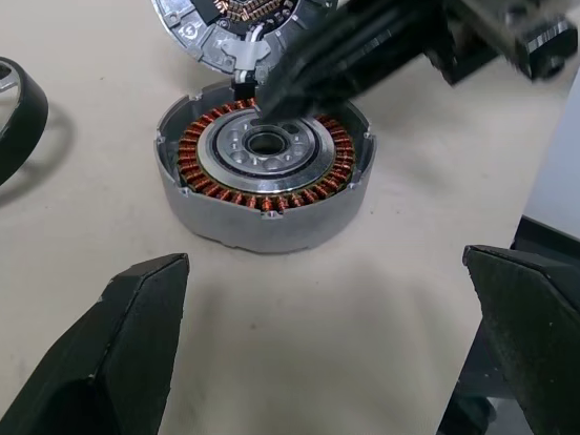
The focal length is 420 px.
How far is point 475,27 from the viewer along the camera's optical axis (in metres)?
0.12

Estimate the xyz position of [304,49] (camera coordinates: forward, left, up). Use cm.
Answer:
(14.5, -0.5, 5.8)

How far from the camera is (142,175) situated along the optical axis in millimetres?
185

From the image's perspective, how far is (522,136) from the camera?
23.1 cm

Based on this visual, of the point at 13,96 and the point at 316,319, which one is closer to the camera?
the point at 316,319

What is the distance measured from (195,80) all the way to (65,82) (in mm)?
71

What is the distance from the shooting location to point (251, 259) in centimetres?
16.2

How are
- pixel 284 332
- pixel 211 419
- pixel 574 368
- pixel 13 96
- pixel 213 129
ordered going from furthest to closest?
pixel 13 96
pixel 213 129
pixel 284 332
pixel 211 419
pixel 574 368

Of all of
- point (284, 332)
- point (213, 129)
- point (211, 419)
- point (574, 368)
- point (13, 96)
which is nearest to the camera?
point (574, 368)

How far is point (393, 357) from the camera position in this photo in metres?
0.14

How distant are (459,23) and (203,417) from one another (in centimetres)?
14.9

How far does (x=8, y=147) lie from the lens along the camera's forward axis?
15.8 cm

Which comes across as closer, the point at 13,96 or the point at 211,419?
the point at 211,419

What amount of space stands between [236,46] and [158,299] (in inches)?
5.69

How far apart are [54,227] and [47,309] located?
3.7 cm

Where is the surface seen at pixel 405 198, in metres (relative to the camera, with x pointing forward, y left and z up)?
(0.191, -0.052, 0.009)

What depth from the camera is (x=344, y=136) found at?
181mm

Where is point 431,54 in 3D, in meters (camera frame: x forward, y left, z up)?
(0.150, -0.051, 0.059)

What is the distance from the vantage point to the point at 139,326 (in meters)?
0.07

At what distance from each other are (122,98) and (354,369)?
18.0cm

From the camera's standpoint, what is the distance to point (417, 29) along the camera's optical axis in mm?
140

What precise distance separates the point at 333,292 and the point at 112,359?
0.10 meters

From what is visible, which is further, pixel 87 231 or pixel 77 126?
pixel 77 126
